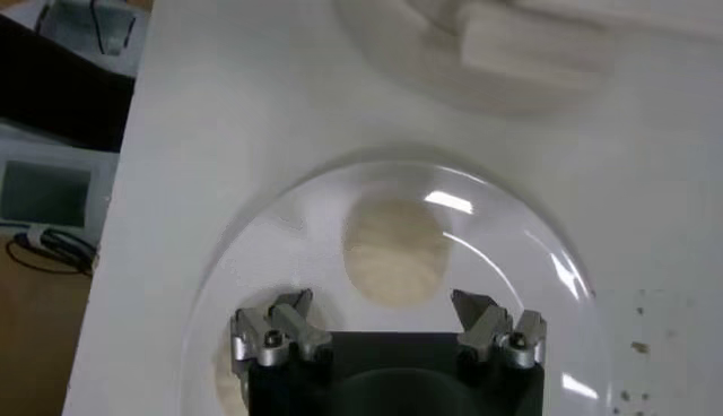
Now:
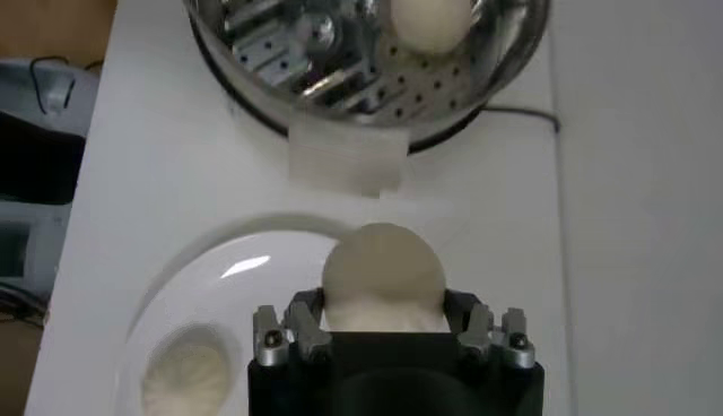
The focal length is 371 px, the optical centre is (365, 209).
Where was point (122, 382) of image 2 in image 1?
[189, 356]
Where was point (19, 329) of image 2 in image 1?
[82, 283]
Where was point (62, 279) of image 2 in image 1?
[115, 214]
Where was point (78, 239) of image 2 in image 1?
[135, 162]
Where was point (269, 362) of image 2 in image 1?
on the gripper
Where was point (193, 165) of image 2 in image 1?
[282, 71]
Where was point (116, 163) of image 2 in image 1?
[184, 65]
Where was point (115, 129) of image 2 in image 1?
[183, 20]
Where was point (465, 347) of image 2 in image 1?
on the gripper
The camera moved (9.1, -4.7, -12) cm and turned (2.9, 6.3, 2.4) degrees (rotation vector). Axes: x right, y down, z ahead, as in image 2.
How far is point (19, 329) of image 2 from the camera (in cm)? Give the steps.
In image 1: (82, 283)
Lens distortion: small
With the camera's turn undone = (82, 283) rotated by (-2.9, -6.3, -2.4) degrees = (11, 325)
Disparity in x = 11 - 19 = -8 px, too small to triangulate
Depth ~ 95.0 cm
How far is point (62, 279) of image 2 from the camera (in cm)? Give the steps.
In image 1: (115, 214)
Lens distortion: small
With the camera's turn undone = (115, 214) rotated by (-2.9, -6.3, -2.4) degrees = (51, 246)
Disparity in y = 246 - 279 = -33 px
Pixels from centre = 246 - 209 = 37 px
Depth = (focal length * move down - pixels from centre * move ahead) / disparity = (371 * (-4.7) - 37 * (-12)) / (-33) = (-1743.7 - (-444)) / (-33) = -1299.7 / (-33) = 39.4 cm
